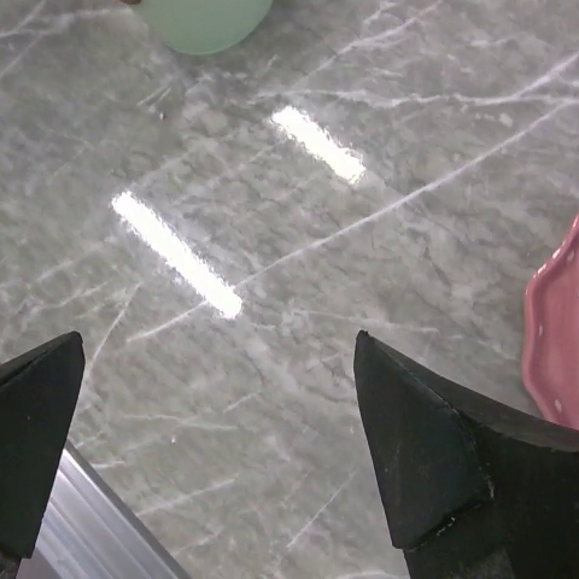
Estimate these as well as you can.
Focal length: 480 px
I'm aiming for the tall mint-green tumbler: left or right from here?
Confirmed: left.

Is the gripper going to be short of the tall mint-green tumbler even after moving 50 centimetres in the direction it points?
No.

